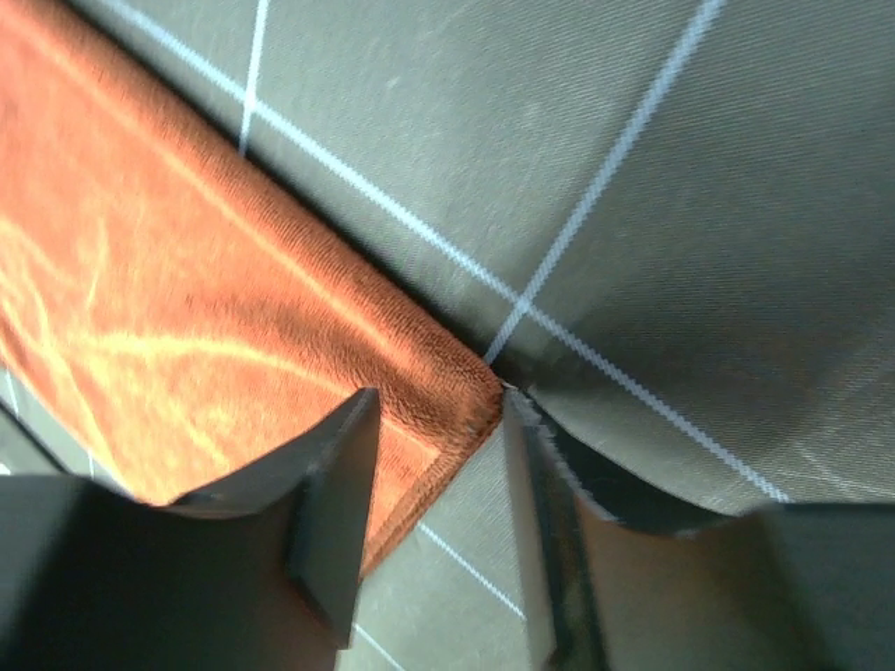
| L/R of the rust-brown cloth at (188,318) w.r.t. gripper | Left |
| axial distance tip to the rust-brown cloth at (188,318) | 7.4 centimeters |
